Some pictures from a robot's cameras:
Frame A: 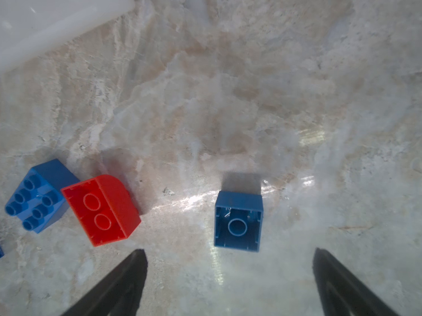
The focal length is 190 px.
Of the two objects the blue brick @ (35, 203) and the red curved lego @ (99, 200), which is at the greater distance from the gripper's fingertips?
The blue brick
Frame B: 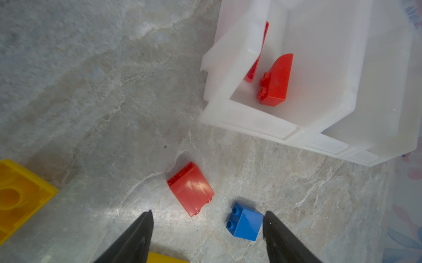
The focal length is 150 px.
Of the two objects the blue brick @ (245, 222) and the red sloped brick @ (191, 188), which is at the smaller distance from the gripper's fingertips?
The red sloped brick
